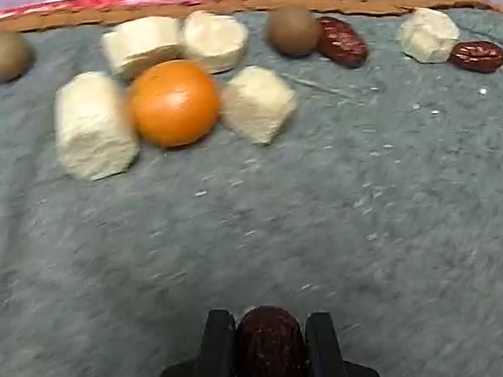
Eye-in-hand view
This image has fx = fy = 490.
1. Sweeping the gripper from the image's right edge toward its left edge, which object does it meet first, the small brown round fruit at (295, 29) or the dark red date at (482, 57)?
The dark red date.
2. One statement says the dark red date is right of the image centre; another says it is left. Which should be accepted, the first or the second?
The first.
